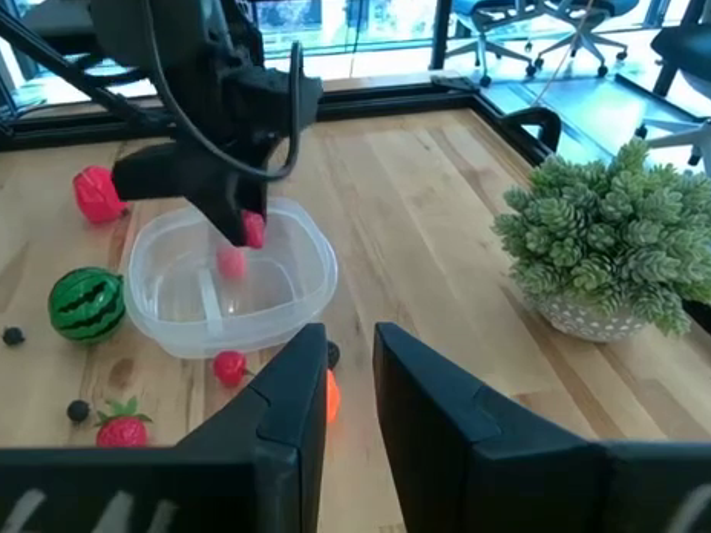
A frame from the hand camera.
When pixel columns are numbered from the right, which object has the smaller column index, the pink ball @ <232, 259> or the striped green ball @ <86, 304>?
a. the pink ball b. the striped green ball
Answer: a.
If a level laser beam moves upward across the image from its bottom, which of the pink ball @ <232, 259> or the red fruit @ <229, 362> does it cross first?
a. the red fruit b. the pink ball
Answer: a.
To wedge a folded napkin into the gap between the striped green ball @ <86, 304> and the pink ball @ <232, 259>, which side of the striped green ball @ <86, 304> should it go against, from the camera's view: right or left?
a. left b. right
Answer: b.
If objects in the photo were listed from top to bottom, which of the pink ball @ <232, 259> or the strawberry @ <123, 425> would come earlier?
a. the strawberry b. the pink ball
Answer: b.
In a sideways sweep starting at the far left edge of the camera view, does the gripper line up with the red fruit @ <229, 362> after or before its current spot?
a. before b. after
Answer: a.
